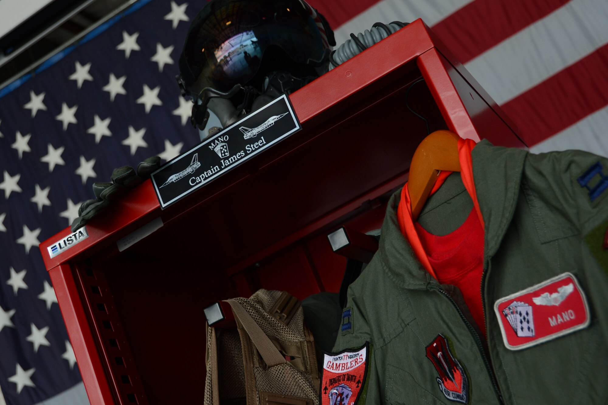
Question: Which is further into the scene, the black nameplate at <225, 151> or the flight suit collar at <491, 204>?
Answer: the black nameplate

Question: Which is further into the scene, the gray coiled hose at <362, 42> or pixel <524, 331>?
Answer: the gray coiled hose at <362, 42>

Question: Which is further into the scene, the wooden hanger at <431, 166> or pixel <540, 211>?
Answer: the wooden hanger at <431, 166>

Question: How far away from the viewer does the green flight glove at <114, 189> sit?
Answer: 120.0 cm

Question: Looking at this photo, what's the depth of the orange scarf at <443, 174>?
Answer: 113.7 cm

Question: How far from the gray coiled hose at <362, 42> is the black nameplate at <225, 151>?
Answer: 26.6 cm

Question: I need to know if pixel <385, 68> is closer than 200 cm to the camera.
Answer: yep

Question: Please tell me the depth of pixel <467, 337> as seen from the camera.
Answer: 98.8 cm

